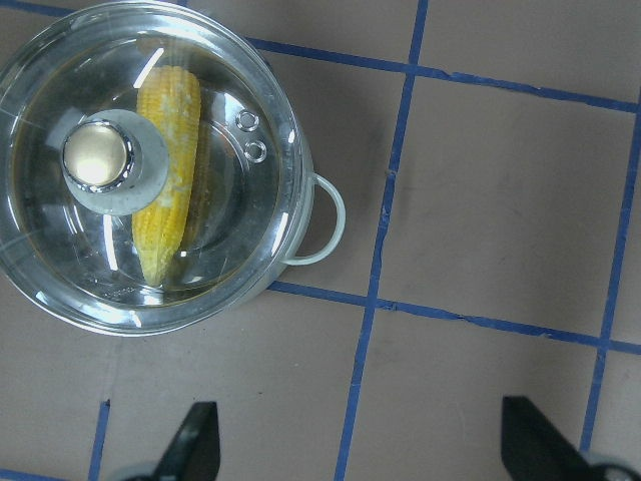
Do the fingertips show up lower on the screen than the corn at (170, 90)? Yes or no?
Yes.
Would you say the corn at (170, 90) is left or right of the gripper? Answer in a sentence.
Relative to the end effector, the corn at (170, 90) falls on the left.
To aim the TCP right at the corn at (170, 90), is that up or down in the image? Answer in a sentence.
Judging by the wrist camera, the tool tip reaches alignment with the corn at (170, 90) by moving up.
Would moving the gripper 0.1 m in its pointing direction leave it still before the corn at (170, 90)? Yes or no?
Yes.
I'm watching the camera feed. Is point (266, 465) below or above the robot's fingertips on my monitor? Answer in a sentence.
Point (266, 465) appears below the robot's fingertips in the picture.
